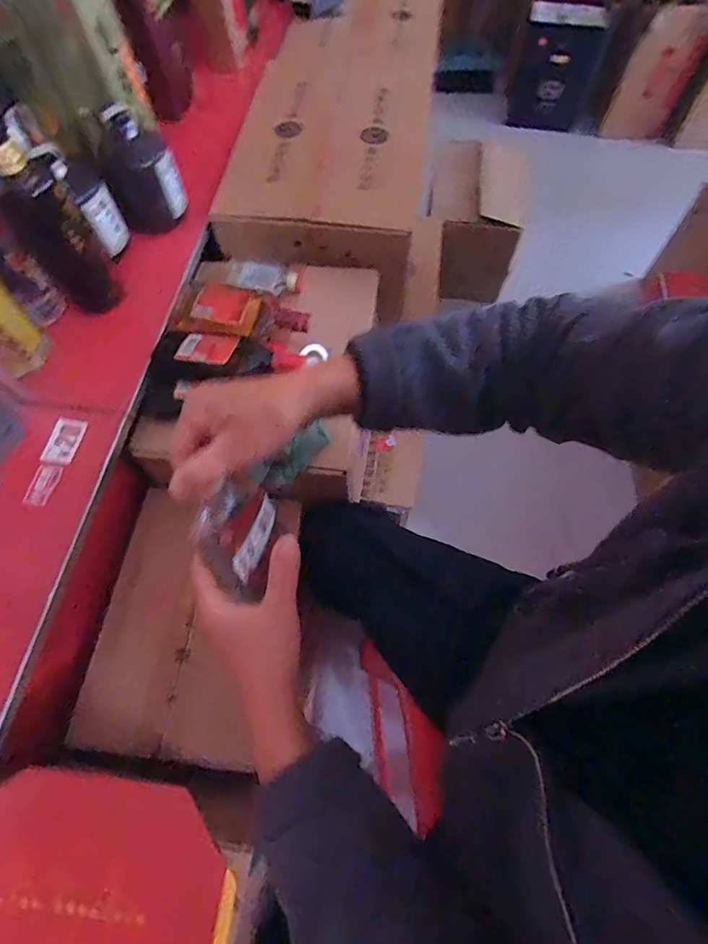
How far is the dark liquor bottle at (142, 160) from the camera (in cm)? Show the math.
Opposite edges: (104, 106), (171, 230)
Real size ≈ 20.9 cm
Apparent size = √((171 - 104)² + (230 - 106)²) = 141 px
Focal length ≈ 460 px
Depth = focal length · real size / apparent size = 460 · 20.9 / 141 = 68.2 cm
